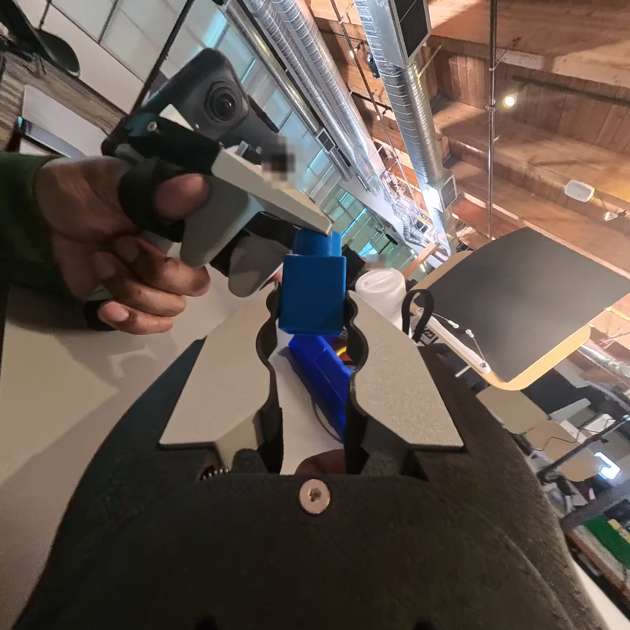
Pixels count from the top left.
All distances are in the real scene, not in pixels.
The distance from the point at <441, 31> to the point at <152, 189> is 380.9 centimetres.
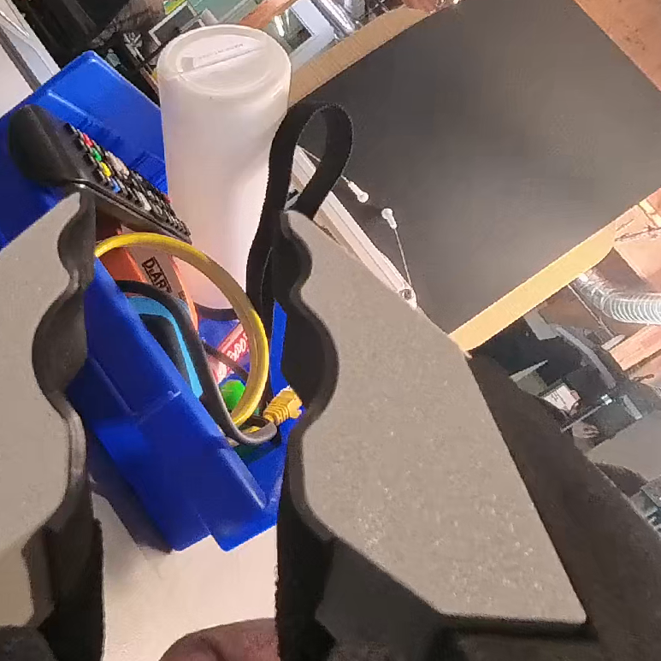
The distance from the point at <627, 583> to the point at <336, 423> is 3.2 centimetres.
